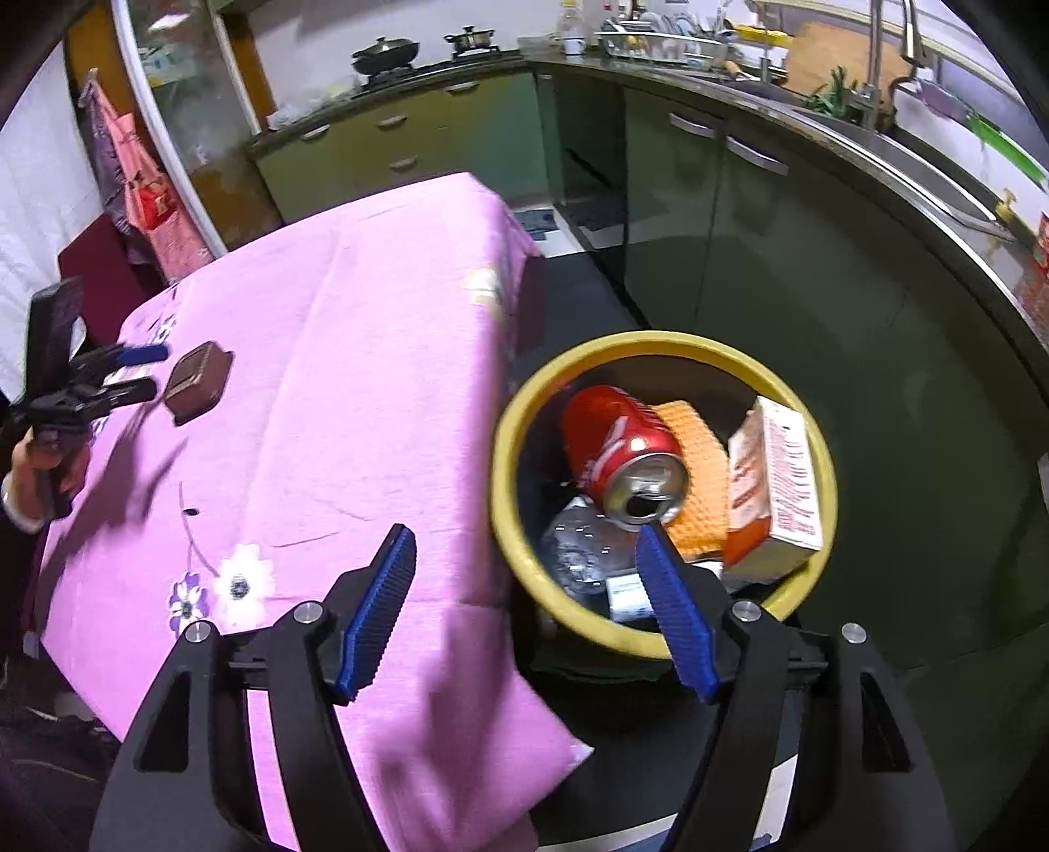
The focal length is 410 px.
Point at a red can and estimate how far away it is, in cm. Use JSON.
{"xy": [624, 457], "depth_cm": 21.9}
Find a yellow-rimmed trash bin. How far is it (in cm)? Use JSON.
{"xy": [657, 367], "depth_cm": 30.8}
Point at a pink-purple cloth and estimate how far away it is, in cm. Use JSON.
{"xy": [369, 320], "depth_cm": 28.3}
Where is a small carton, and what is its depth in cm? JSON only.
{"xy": [773, 507], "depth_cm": 18.3}
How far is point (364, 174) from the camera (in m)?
1.440
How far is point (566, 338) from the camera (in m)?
1.244
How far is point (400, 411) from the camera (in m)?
0.229
